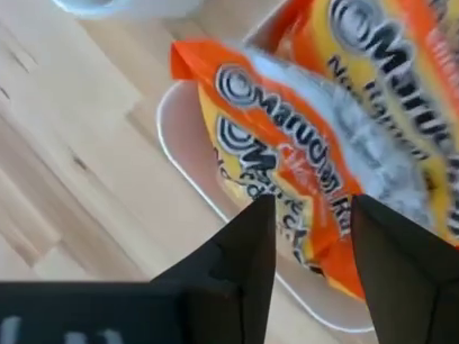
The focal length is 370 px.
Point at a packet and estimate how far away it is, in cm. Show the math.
Pixel: (304, 151)
Edges: (239, 199), (346, 92)
Apparent size = √((346 - 239)² + (199 - 92)²) = 151 px
Real size ≈ 5.5 cm
Distance from the camera = focal length × real size / apparent size = 370 × 5.5 / 151 = 13.5 cm
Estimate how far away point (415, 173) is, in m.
0.127
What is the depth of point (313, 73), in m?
0.130
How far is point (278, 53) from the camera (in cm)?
15.0
